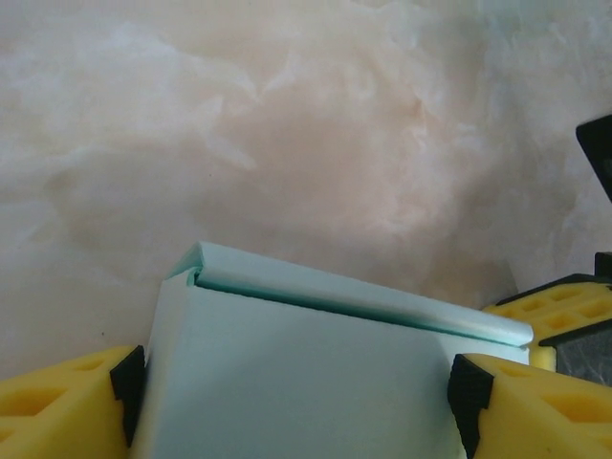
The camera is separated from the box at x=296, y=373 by 2.9 inches.
